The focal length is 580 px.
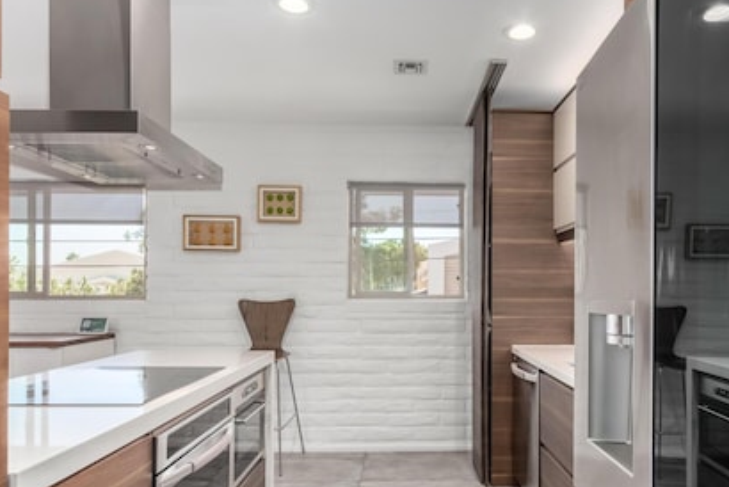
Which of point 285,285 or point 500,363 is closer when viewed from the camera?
point 500,363

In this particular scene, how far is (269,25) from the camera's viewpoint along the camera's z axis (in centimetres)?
277

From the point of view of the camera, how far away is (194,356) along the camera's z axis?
290 centimetres

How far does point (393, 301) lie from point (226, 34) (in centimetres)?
218

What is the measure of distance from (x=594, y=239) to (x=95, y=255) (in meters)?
4.29

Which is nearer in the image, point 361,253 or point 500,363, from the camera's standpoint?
point 500,363

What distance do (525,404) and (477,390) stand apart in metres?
0.53

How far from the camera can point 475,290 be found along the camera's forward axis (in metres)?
3.72

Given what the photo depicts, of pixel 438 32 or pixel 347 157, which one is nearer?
pixel 438 32

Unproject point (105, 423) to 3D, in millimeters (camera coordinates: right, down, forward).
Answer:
(-616, 440, 1452)

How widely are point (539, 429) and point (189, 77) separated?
9.08 feet

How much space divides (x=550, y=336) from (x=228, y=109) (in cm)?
263

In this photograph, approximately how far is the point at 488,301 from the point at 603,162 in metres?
2.59

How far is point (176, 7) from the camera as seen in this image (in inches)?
104

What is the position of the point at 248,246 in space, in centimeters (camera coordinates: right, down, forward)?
(-84, 3, 442)

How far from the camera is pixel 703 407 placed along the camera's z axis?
658mm

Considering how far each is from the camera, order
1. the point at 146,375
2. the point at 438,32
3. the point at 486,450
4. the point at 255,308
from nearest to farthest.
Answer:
the point at 146,375 → the point at 438,32 → the point at 486,450 → the point at 255,308

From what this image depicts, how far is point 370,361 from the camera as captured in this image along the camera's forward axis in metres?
4.29

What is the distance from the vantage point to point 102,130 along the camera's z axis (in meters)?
1.96

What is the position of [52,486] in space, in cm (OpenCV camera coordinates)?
(-59, 47, 115)

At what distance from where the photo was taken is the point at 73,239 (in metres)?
4.61

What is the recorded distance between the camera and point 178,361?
272 centimetres

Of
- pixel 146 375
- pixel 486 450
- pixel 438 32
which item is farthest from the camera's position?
pixel 486 450
